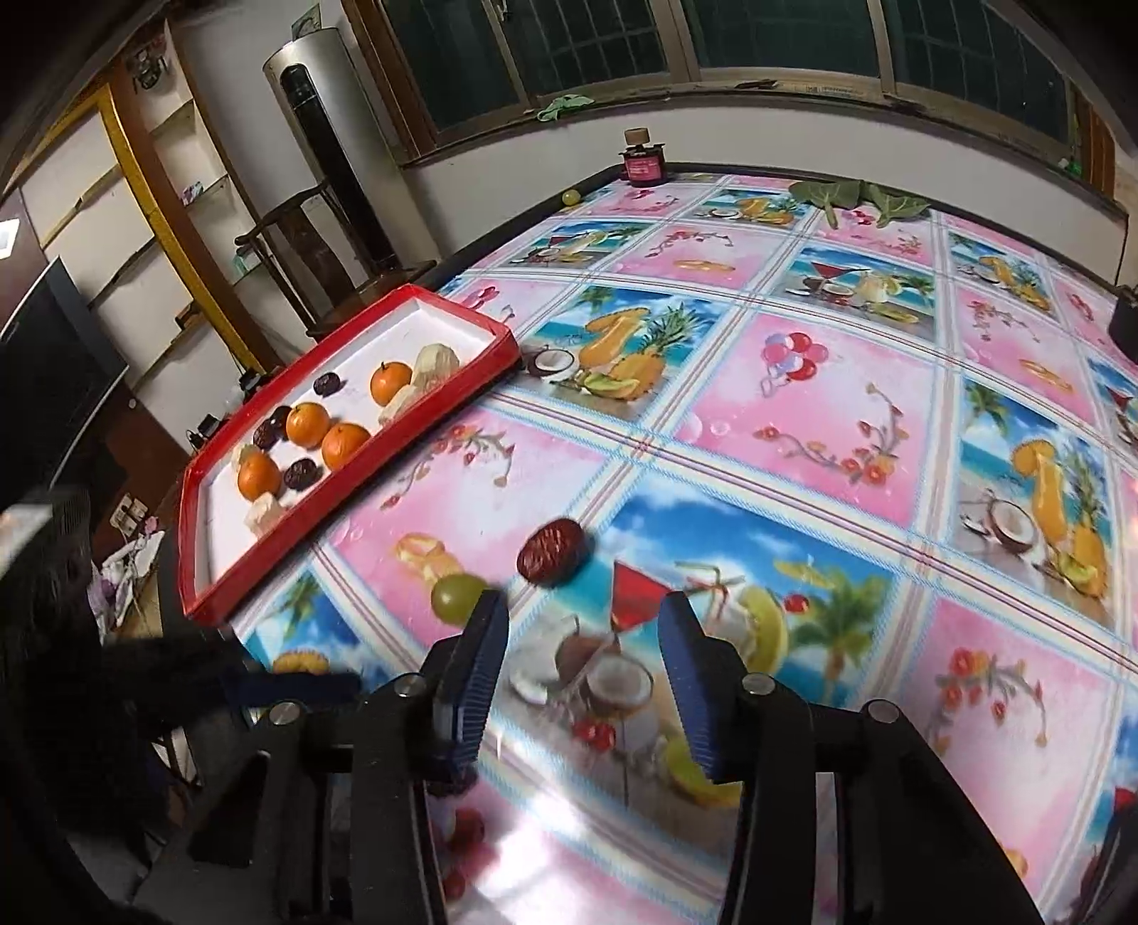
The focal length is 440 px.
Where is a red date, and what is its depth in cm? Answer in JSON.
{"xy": [552, 550], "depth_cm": 17.6}
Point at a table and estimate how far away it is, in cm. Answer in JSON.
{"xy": [819, 383], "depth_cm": 21.1}
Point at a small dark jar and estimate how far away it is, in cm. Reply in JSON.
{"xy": [643, 160], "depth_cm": 47.8}
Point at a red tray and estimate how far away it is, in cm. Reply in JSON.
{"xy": [299, 526], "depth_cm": 22.7}
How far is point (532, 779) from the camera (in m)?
0.135
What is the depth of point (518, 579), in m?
0.190
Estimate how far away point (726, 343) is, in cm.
25.1
